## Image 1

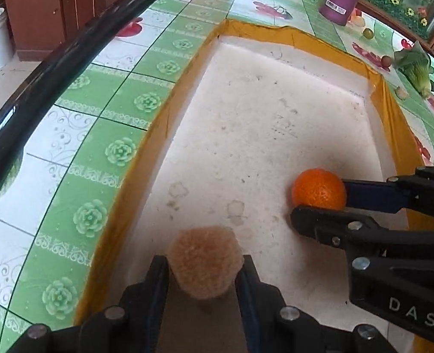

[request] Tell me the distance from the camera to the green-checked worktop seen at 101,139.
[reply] 16.3 centimeters.
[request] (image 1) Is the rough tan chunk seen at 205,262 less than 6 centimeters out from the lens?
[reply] No.
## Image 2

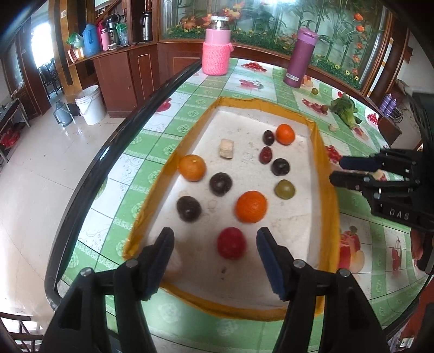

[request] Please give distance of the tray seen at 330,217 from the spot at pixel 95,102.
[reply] 190.8 centimeters.
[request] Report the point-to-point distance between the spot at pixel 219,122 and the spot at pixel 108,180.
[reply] 20.1 centimeters.
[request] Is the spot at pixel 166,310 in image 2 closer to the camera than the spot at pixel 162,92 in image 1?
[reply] Yes.
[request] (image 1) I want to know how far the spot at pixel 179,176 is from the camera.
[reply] 16.0 centimeters.
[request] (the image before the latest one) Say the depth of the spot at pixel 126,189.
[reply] 11.0 centimeters.
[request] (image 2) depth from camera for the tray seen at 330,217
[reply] 15.1 centimeters.
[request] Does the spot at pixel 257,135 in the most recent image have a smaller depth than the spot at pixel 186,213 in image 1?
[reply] No.
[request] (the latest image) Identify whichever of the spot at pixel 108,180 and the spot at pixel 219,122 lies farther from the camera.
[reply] The spot at pixel 219,122.
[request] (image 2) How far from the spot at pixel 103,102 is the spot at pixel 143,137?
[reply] 172.3 centimeters.
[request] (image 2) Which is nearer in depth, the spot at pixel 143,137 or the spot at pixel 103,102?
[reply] The spot at pixel 143,137.
